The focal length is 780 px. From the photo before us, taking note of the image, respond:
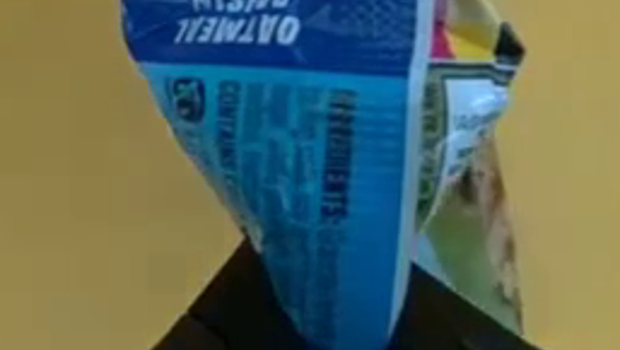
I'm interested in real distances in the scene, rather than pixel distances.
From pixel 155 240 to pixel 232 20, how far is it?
9.5cm

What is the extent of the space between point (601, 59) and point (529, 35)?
20 mm

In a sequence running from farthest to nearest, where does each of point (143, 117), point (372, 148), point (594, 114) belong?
point (594, 114), point (143, 117), point (372, 148)

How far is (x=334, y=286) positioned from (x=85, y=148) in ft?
0.30

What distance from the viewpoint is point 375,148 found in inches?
2.77

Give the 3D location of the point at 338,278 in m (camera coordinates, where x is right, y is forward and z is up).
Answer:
(0.002, 0.074, -0.009)

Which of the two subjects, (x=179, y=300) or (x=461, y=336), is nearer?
(x=461, y=336)

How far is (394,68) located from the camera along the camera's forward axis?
2.73 inches

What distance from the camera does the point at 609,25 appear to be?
18.1 centimetres

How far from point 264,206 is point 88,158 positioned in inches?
3.47

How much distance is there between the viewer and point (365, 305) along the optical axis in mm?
74

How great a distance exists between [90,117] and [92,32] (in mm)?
17

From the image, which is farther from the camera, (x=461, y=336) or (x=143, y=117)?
(x=143, y=117)

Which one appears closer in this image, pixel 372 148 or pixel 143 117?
pixel 372 148

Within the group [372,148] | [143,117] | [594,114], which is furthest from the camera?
[594,114]

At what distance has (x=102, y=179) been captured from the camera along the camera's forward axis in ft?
0.51

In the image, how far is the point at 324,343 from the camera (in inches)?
2.97

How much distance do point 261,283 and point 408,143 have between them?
23 mm

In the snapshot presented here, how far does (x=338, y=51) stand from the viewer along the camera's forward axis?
0.07 m

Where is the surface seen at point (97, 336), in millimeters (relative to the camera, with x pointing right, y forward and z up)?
(-44, 161, -33)

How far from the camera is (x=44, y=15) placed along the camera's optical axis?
0.14 metres

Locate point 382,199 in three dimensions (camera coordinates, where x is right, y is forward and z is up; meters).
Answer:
(0.006, 0.071, -0.002)

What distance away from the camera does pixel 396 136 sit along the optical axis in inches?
2.75
